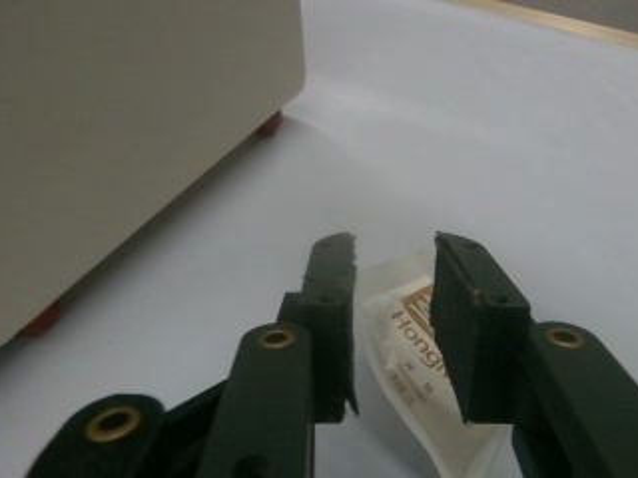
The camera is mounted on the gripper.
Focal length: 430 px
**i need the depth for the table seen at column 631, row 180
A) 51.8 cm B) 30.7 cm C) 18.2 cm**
C) 18.2 cm

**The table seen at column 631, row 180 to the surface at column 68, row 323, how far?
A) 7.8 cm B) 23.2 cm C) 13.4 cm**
B) 23.2 cm

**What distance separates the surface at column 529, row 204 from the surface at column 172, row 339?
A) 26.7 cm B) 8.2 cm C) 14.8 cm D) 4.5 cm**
C) 14.8 cm

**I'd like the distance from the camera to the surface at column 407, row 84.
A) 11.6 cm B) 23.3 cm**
B) 23.3 cm

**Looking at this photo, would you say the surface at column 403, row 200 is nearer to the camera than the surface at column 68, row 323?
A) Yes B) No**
B) No

